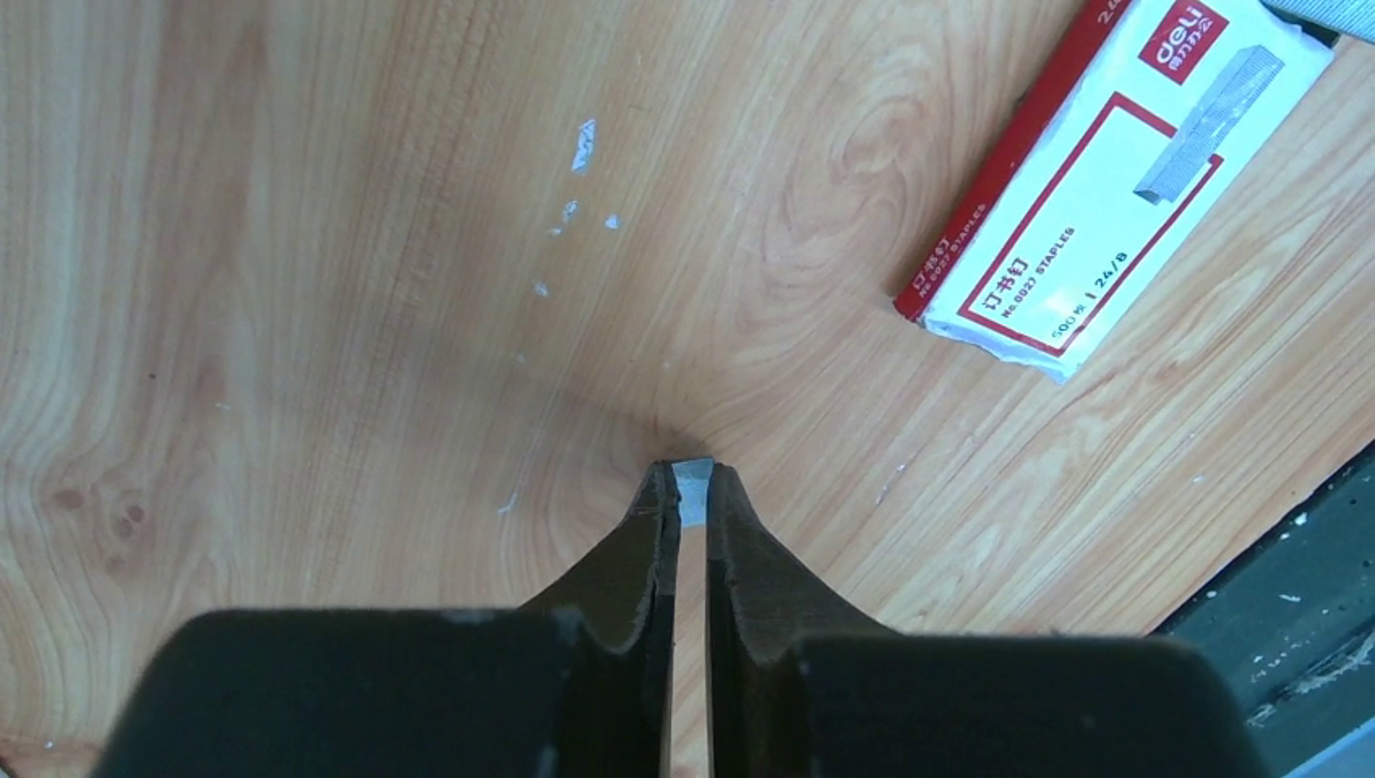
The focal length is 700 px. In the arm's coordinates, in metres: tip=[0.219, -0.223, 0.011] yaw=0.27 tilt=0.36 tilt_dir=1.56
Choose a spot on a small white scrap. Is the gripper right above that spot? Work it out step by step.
Small white scrap: at (589, 125)
Spot straight below the gripper: (691, 461)
Error right in the image ≈ -0.018 m
Error up in the image ≈ 0.070 m
Image right, in the arm's axes = (cos(yaw), sin(yaw)) = (cos(0.27), sin(0.27)) = (0.964, 0.267)
Image up, in the arm's axes = (-sin(yaw), cos(yaw)) = (-0.267, 0.964)
Move = error right * image right + error up * image up = -0.018 * (0.964, 0.267) + 0.070 * (-0.267, 0.964) = (-0.036, 0.063) m
Goal = tip + move = (0.219, -0.223) + (-0.036, 0.063) = (0.183, -0.160) m
Length of the move = sqrt((-0.036)^2 + 0.063^2) = 0.073 m
Lined up (within 0.02 m)? 0.073 >= 0.02, so no
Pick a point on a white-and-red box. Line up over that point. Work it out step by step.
White-and-red box: at (1176, 76)
Spot straight below the gripper: (691, 461)
Error right in the image ≈ 0.075 m
Error up in the image ≈ 0.080 m
Image right, in the arm's axes = (cos(yaw), sin(yaw)) = (cos(0.27), sin(0.27)) = (0.964, 0.267)
Image up, in the arm's axes = (-sin(yaw), cos(yaw)) = (-0.267, 0.964)
Move = error right * image right + error up * image up = 0.075 * (0.964, 0.267) + 0.080 * (-0.267, 0.964) = (0.051, 0.097) m
Goal = tip + move = (0.219, -0.223) + (0.051, 0.097) = (0.270, -0.126) m
Length of the move = sqrt(0.051^2 + 0.097^2) = 0.110 m
Already lined up (within 0.02 m)? 0.110 >= 0.02, so no
